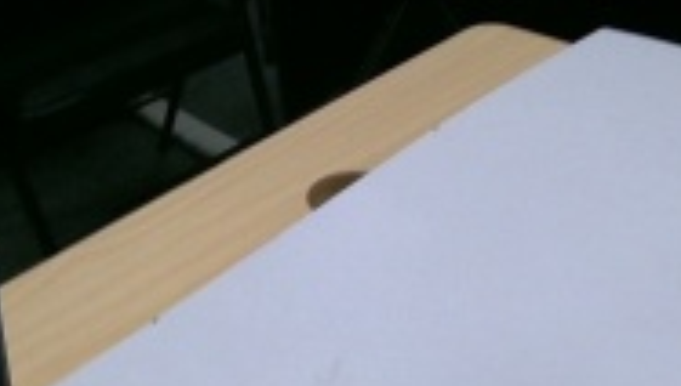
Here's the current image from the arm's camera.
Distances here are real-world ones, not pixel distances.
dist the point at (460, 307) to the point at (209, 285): 0.117m
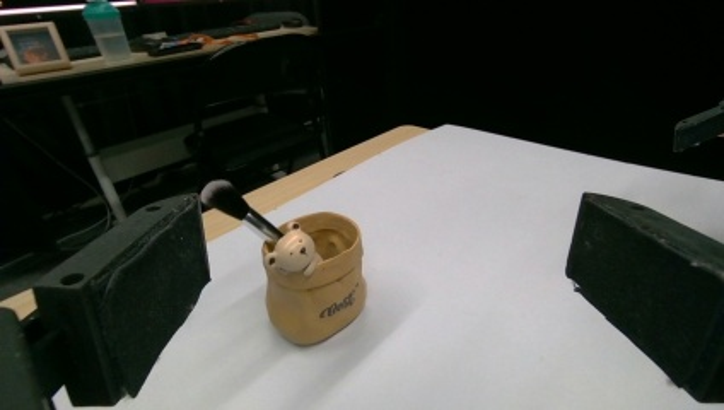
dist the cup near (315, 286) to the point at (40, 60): 1.141m
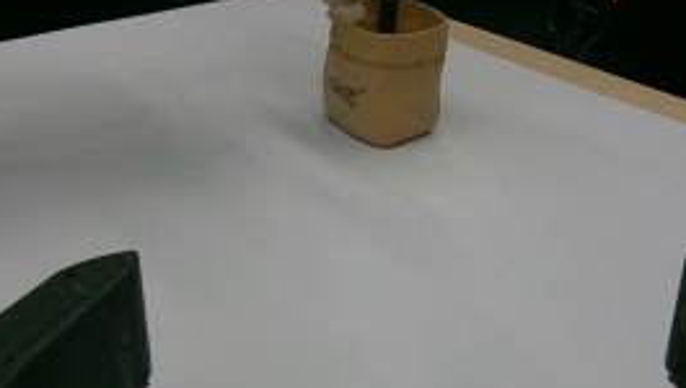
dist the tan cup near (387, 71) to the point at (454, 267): 0.136m
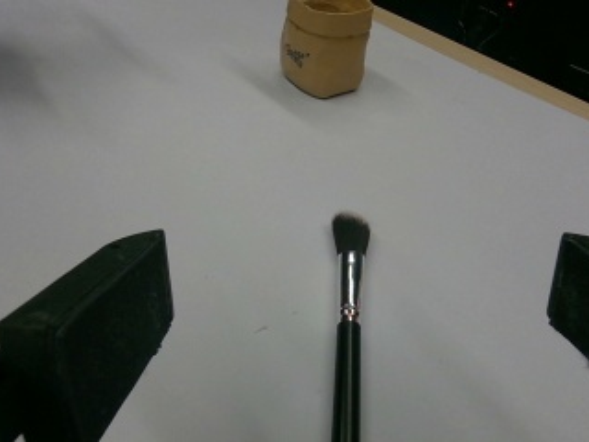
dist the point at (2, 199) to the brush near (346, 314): 0.222m
